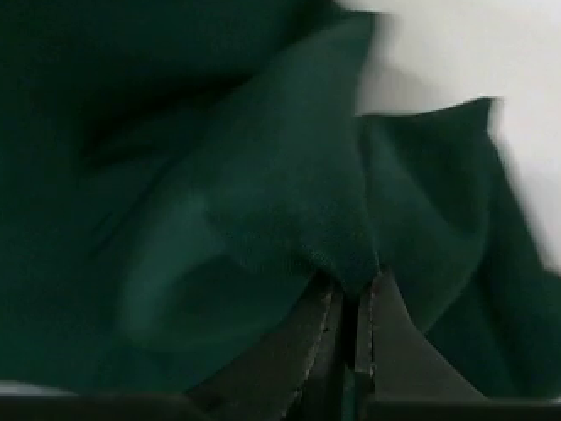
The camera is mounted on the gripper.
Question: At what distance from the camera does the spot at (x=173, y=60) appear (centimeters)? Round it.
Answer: About 29 centimeters.

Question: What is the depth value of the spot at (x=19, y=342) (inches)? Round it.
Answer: About 13 inches.

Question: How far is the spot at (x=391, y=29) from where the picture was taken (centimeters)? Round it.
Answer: About 32 centimeters.

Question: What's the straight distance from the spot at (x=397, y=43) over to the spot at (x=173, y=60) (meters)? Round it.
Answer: About 0.11 meters.

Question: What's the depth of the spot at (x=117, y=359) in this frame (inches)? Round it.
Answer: About 13 inches.

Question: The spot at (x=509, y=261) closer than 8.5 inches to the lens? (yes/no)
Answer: No.

